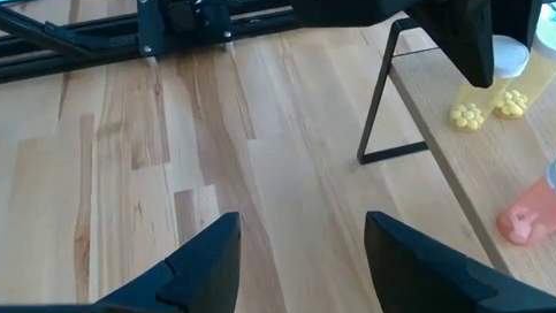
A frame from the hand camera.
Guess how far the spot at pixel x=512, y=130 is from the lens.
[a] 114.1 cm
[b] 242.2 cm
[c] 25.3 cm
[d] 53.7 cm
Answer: [c]
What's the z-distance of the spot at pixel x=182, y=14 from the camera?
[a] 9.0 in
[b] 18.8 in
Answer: [b]
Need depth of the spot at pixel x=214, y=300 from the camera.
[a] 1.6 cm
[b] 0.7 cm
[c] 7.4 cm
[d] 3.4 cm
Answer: [c]
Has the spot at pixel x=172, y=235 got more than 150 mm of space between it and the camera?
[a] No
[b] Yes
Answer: [b]
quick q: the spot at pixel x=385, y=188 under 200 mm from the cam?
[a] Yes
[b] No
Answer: [b]
